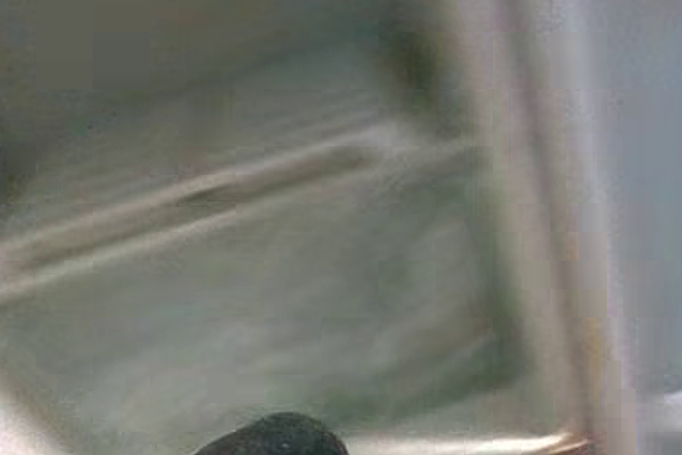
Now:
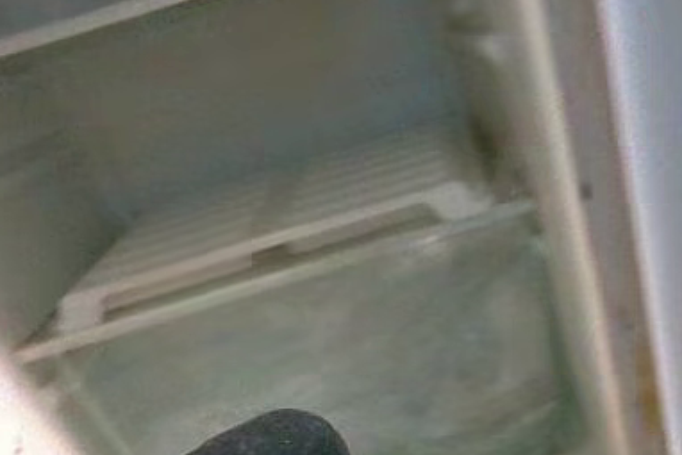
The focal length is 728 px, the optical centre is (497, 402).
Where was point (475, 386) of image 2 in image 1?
[416, 324]
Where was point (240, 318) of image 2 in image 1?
[170, 267]
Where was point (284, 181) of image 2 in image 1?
[202, 110]
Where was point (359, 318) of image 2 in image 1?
[296, 262]
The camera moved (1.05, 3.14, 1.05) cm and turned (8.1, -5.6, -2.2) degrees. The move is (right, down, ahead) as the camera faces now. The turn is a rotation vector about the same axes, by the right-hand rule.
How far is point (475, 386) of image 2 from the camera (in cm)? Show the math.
Match in image 1: (416, 324)
Lens distortion: small
Corrected for the turn = (416, 324) rotated by (-8.1, 5.6, 2.2) degrees = (489, 426)
Disparity in y = 426 - 386 = 40 px
Pixels from centre = 426 - 402 = 24 px
Depth = (focal length * move down - pixels from centre * move ahead) / disparity = (728 * 3.14 - 24 * 1.05) / 40 = (2285.92 - 25.2) / 40 = 2260.72 / 40 = 56.5 cm
